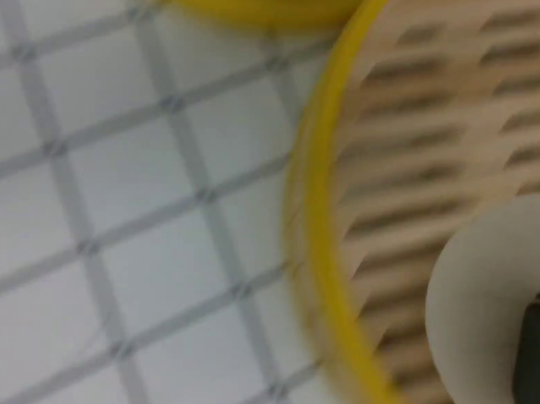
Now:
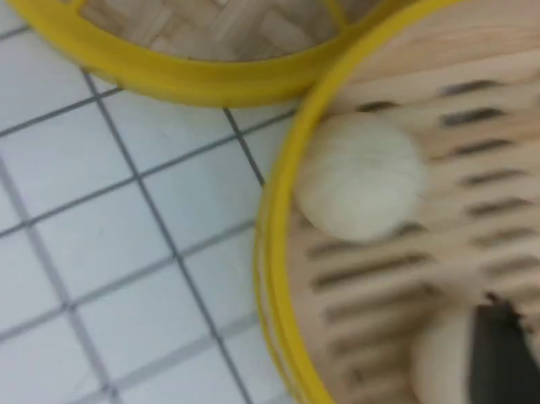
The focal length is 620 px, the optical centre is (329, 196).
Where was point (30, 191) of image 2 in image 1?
[64, 112]
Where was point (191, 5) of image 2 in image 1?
out of view
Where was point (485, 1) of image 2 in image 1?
out of view
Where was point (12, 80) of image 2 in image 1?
out of view
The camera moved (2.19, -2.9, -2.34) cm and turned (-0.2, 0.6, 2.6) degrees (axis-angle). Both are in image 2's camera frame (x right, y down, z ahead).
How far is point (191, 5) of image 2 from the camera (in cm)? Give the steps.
Match in image 1: out of view, so can't triangulate
Depth ≈ 27.7 cm
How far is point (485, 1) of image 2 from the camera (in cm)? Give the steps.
Match in image 1: out of view, so can't triangulate
Depth ≈ 26.0 cm
